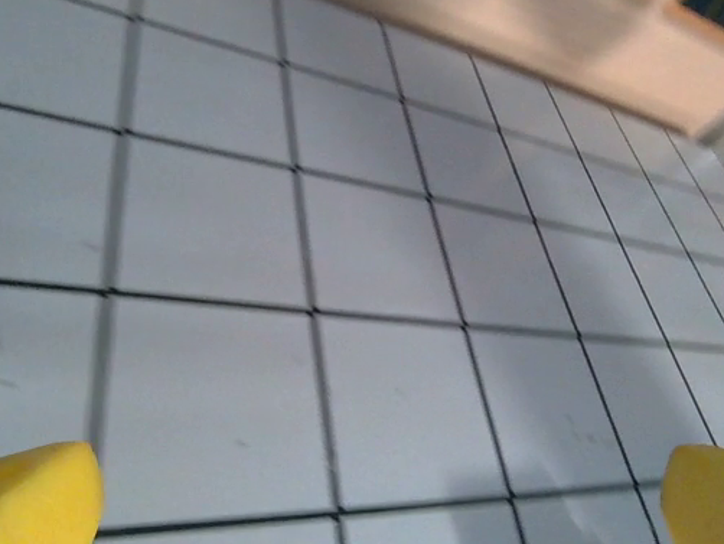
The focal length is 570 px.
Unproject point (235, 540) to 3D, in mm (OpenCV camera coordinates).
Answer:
(-50, 105, 225)

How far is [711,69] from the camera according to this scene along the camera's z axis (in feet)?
2.18

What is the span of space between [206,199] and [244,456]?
0.14 meters

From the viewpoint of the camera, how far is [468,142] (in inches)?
18.15

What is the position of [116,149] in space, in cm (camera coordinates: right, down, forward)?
(-12.9, -6.4, 29.9)

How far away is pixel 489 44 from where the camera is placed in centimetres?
57.7

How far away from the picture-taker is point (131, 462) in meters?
0.22

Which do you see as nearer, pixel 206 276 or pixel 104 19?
pixel 206 276

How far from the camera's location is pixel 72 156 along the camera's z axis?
284mm

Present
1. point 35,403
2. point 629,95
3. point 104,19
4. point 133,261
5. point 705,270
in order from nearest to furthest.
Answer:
point 35,403
point 133,261
point 104,19
point 705,270
point 629,95

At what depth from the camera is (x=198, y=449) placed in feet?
0.78

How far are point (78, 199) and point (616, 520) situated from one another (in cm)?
33.3

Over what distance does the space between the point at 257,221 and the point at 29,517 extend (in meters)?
0.25

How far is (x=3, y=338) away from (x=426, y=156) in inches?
11.62

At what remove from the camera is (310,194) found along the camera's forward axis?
34.7cm

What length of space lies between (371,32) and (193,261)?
0.966 feet

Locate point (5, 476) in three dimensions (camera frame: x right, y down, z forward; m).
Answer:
(-0.049, 0.028, 0.079)

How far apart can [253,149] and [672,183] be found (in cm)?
48.1

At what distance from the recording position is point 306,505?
24.5cm

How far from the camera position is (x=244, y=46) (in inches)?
15.50

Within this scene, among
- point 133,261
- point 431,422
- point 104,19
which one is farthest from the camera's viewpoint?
point 104,19

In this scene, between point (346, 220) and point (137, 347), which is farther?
point (346, 220)

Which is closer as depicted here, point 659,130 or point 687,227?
point 687,227
